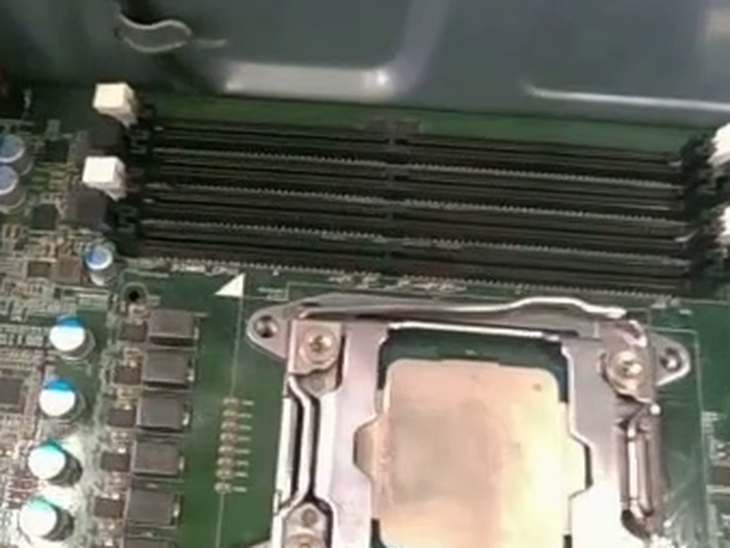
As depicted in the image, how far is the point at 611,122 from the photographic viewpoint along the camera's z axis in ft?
0.756

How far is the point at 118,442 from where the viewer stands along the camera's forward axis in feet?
0.612

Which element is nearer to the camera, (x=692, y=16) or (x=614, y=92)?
(x=692, y=16)

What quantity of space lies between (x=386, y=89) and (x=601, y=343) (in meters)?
0.082

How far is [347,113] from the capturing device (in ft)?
0.733

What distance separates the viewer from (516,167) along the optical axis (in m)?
0.220

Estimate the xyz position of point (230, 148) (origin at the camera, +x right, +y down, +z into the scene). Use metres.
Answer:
(-0.034, -0.031, 0.214)

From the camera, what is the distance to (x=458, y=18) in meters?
0.199

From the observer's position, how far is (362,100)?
0.748ft

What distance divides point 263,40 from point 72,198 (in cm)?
6.0

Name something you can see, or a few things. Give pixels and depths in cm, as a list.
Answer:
- closed cpu cover [319, 458]: 18.6 cm

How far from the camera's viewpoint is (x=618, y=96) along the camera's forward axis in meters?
0.225

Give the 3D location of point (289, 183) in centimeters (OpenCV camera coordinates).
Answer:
(-1.9, -2.2, 21.1)

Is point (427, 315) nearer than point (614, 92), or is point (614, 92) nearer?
point (427, 315)

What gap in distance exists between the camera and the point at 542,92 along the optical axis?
8.78 inches

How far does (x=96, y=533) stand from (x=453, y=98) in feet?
0.451

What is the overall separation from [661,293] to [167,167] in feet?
0.401
